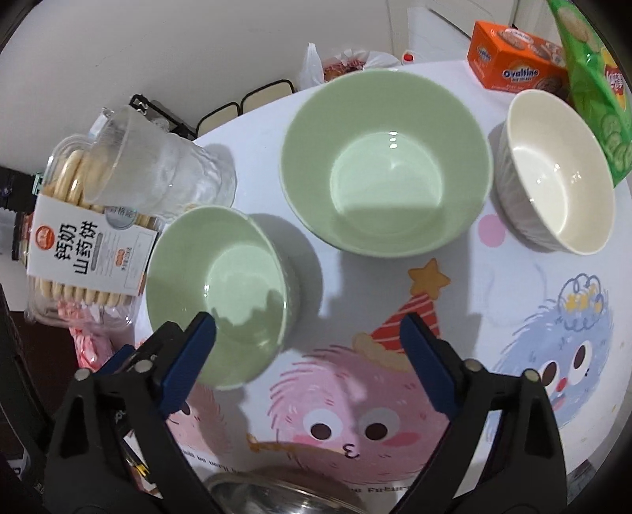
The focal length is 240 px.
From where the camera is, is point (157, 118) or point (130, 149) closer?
point (130, 149)

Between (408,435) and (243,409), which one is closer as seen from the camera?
(408,435)

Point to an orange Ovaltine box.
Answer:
[514, 59]

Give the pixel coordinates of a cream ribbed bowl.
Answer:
(553, 170)

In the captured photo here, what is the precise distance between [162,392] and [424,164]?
8.03 inches

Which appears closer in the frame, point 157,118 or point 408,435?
point 408,435

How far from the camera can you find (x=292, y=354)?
0.178 meters

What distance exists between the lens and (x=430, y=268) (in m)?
0.153

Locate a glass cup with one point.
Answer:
(158, 166)

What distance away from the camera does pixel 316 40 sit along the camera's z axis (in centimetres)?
58.5

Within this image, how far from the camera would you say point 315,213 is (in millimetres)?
137

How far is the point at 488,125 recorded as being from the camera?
0.469 feet

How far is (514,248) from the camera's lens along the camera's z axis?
5.18 inches

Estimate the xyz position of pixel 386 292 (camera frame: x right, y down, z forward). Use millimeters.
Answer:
(56, 31, 161)

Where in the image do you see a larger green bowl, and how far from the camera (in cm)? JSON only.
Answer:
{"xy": [387, 158], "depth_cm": 17.0}

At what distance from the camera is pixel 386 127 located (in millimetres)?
158

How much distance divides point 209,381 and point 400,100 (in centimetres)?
22.0

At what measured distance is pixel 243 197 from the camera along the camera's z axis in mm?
206

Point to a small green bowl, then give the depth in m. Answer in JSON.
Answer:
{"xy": [221, 293], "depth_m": 0.203}

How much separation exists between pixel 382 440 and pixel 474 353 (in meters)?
0.101

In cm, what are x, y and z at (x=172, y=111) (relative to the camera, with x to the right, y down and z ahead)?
(-53.5, -54.7, 75.2)

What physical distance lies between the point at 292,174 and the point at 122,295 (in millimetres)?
247
